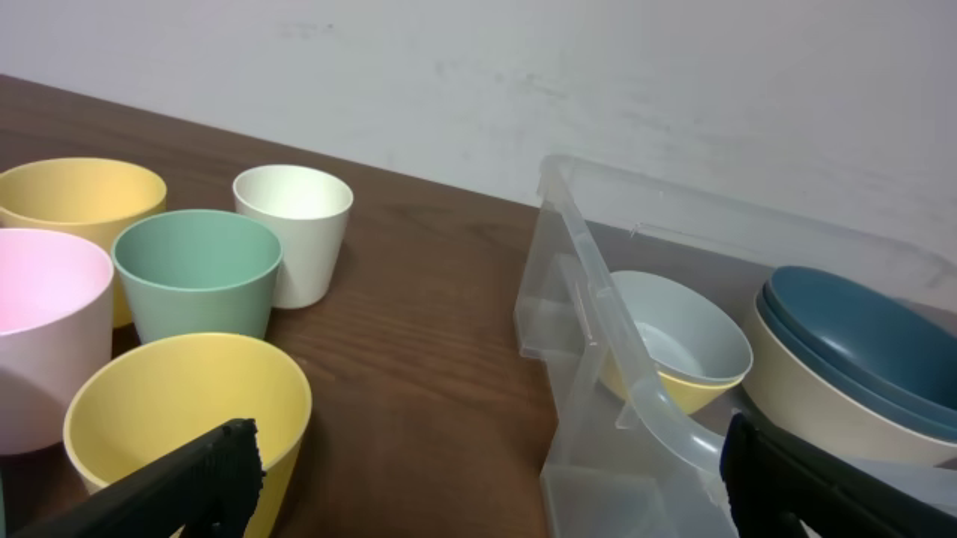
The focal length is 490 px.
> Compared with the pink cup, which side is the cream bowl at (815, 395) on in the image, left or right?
Right.
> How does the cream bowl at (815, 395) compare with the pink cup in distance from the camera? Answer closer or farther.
Farther.
